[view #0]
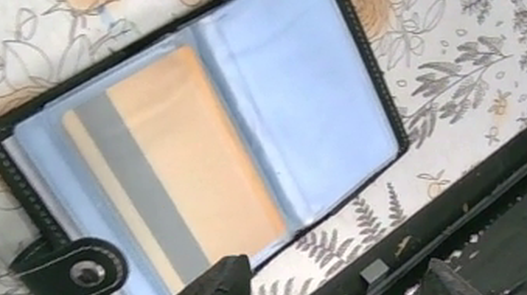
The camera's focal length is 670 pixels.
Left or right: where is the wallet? left
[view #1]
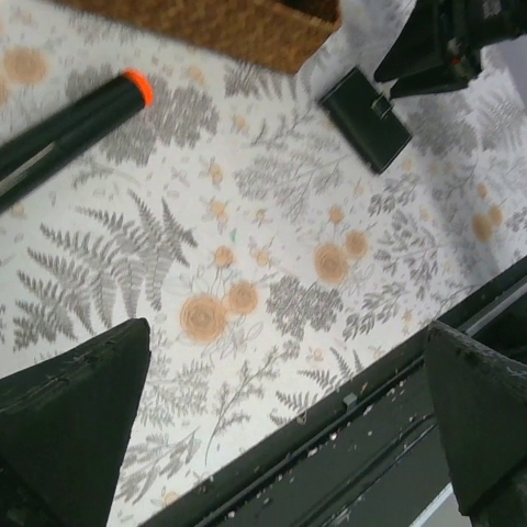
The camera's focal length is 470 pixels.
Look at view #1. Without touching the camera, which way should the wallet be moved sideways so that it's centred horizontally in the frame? left
